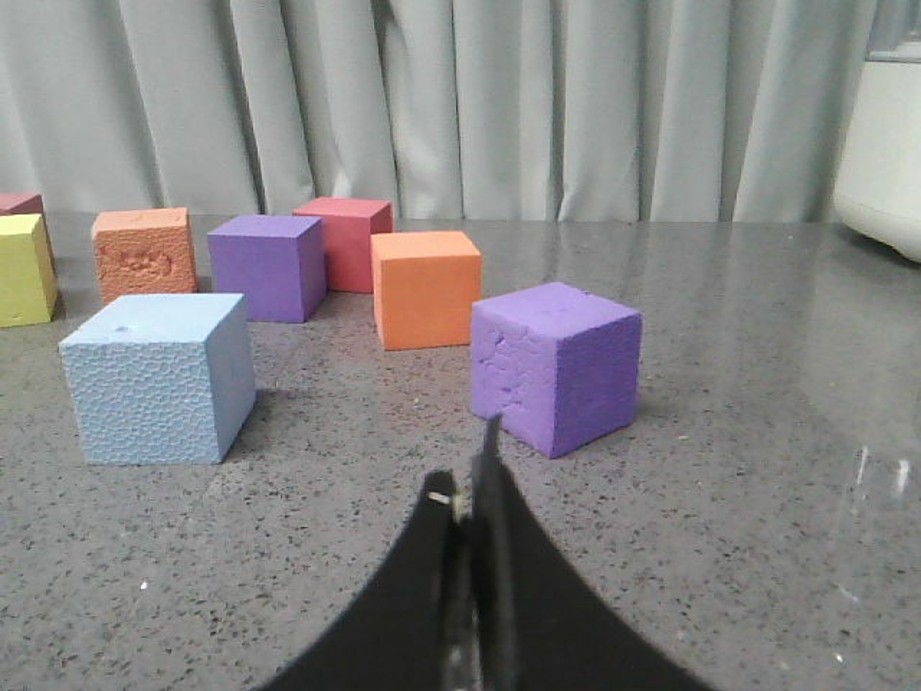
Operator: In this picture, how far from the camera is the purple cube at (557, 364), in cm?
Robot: 30.2 cm
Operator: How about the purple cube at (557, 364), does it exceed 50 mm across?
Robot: yes
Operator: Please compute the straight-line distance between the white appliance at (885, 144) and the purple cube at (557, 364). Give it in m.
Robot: 0.457 m
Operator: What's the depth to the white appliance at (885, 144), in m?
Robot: 0.591 m
